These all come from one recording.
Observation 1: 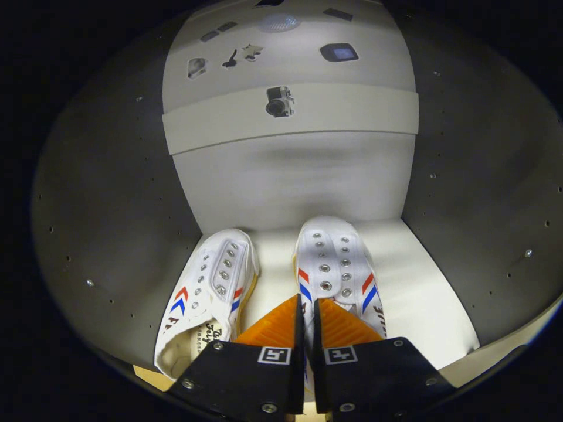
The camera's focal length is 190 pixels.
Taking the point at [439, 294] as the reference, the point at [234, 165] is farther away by 3.8 in.
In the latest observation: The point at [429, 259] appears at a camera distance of 7.0 in.
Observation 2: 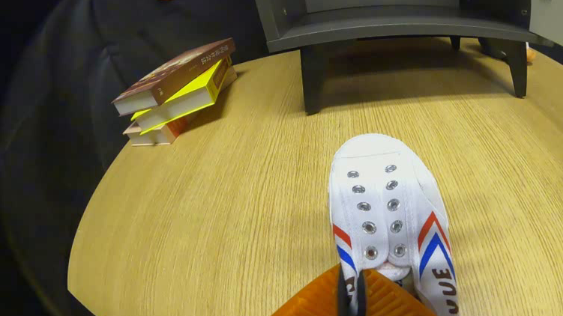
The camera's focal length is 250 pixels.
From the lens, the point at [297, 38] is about 9.1 in away.
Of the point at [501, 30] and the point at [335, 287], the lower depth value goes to the point at [335, 287].
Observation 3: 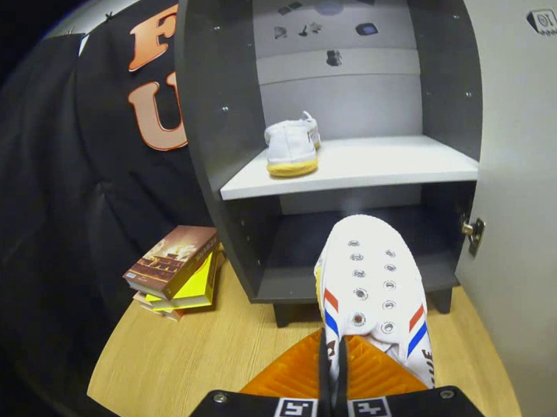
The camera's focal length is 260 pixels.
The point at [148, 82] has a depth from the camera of 23.8 in.
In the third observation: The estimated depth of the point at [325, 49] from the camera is 16.4 in.
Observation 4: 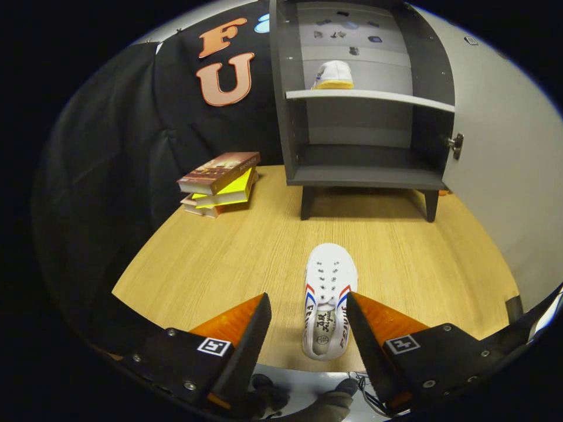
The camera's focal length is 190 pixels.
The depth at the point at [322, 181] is 12.8 in.
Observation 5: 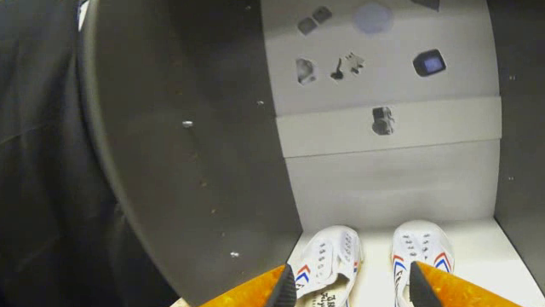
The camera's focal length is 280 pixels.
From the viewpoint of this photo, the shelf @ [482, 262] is 10.0 in away.
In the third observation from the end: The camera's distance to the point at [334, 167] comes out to 12.7 in.
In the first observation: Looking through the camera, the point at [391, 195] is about 9.5 in away.
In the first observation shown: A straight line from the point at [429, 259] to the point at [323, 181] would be 6.9 in long.
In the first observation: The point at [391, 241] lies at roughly 8.7 in from the camera.
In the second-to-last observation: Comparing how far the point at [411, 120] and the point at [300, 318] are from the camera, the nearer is the point at [300, 318].
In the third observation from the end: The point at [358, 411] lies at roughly 2.1 in from the camera.
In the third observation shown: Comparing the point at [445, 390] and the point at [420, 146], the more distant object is the point at [420, 146].
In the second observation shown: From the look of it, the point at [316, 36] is 8.9 in from the camera.
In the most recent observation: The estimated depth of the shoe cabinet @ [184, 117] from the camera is 9.8 in.
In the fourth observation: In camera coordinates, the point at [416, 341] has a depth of 1.9 in.
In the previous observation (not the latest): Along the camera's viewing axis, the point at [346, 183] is 12.6 in out.
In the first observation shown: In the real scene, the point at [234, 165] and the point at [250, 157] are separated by 0.9 in, point to point.
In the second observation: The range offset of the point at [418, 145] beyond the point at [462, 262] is 3.8 in.
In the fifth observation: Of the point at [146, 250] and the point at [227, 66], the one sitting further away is the point at [227, 66].
